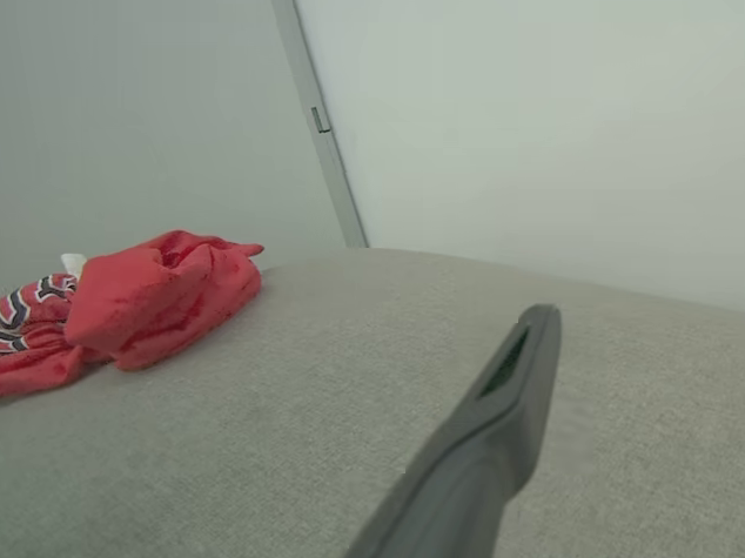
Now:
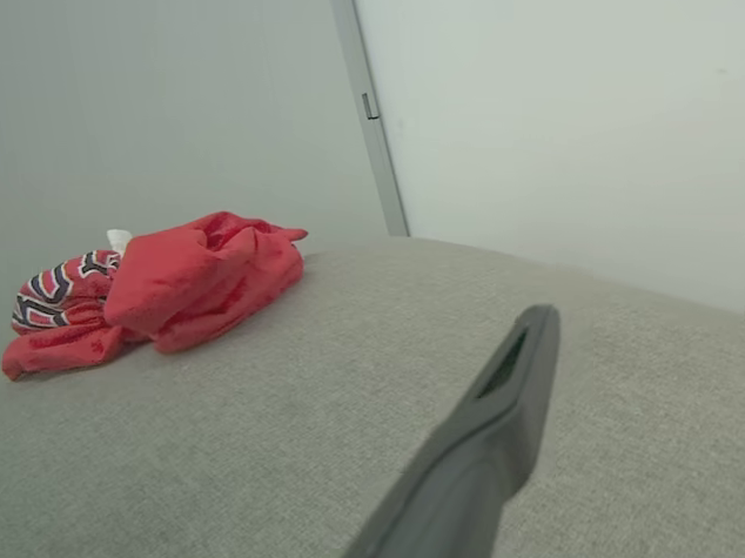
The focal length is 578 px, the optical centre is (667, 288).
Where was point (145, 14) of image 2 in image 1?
[85, 37]
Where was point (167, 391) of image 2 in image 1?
[132, 406]
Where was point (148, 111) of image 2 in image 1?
[94, 134]
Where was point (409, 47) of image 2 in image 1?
[356, 59]
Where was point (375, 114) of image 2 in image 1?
[326, 127]
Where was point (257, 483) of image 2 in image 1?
[227, 483]
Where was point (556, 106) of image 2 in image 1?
[505, 111]
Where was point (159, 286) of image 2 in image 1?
[117, 304]
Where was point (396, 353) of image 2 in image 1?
[356, 356]
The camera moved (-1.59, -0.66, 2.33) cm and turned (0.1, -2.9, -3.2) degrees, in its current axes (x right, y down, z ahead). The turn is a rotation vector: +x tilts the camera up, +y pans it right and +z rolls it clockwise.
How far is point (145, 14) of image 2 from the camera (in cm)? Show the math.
Match in image 1: (85, 37)
Lens distortion: too large to triangulate
Depth ≈ 59.7 cm
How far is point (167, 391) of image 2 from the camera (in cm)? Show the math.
Match in image 1: (132, 406)
Lens distortion: too large to triangulate
Depth ≈ 34.2 cm
